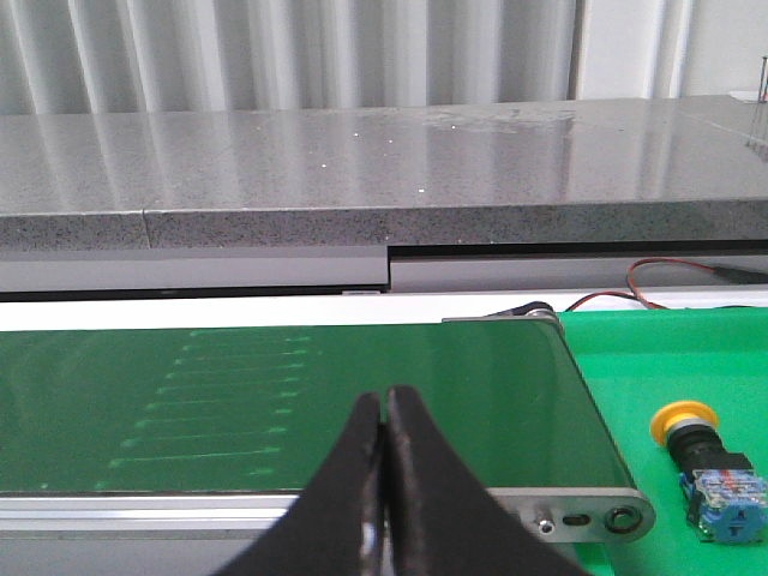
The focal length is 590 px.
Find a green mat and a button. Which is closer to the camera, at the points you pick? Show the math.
Green mat: at (684, 360), depth ≈ 40.2 cm
Button: at (708, 461), depth ≈ 28.6 cm
Comparison: 28.6 < 40.2
Answer: button
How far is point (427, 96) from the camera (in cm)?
96.0
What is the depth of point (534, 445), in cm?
25.2
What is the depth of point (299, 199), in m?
0.53
